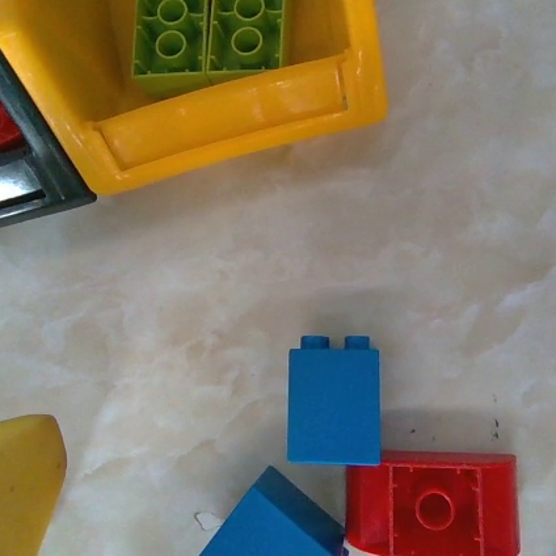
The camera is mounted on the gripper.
How far would the fingers have to move in a straight line to touch the upright blue brick seen at x=333, y=403?
[A] 0.086 metres [B] 0.189 metres
[A] 0.086 metres
